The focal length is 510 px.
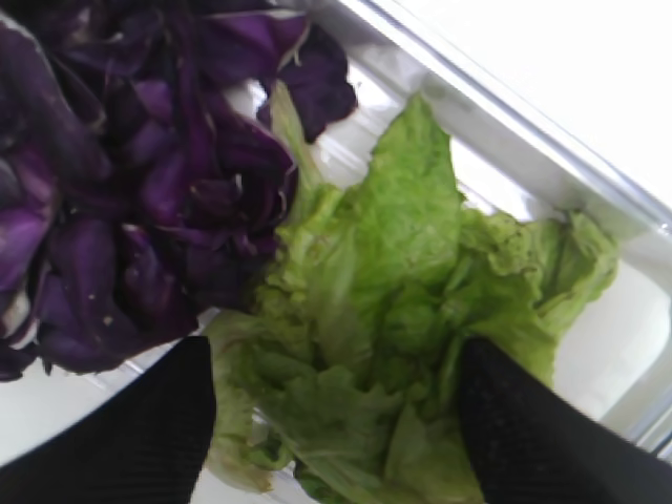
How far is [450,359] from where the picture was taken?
115mm

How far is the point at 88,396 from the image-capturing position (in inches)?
6.27

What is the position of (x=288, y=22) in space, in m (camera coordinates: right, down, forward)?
(-0.012, -0.050, 0.122)

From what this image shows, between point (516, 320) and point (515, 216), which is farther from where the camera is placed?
point (515, 216)

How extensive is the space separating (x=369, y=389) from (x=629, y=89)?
0.101 meters

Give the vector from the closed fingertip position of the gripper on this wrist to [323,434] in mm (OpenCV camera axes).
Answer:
(-3, 14, 3)

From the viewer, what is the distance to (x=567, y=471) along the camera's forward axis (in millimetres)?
69

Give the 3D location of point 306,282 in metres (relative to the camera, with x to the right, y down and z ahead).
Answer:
(-0.008, 0.011, 0.117)

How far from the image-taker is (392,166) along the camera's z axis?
115 mm

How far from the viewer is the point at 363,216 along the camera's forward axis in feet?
0.375

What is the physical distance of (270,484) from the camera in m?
0.156

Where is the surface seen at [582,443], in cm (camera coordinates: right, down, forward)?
(3.6, 3.0, 7.6)

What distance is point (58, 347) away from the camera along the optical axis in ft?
0.448

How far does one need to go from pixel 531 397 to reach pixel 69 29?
13.1 centimetres

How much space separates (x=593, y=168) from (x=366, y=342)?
61 mm

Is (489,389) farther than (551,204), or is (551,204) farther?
(551,204)

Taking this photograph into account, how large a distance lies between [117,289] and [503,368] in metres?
0.090

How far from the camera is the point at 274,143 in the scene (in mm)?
126

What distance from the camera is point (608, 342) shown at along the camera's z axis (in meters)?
0.146

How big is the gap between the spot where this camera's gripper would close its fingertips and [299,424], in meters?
0.015

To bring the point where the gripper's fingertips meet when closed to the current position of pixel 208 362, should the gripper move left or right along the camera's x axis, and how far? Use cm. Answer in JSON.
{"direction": "left", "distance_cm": 2.8}

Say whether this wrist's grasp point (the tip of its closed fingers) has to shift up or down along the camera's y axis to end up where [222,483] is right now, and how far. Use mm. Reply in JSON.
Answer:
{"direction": "down", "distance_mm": 44}

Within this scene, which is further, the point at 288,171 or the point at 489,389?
the point at 288,171

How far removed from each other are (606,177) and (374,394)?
0.225 feet
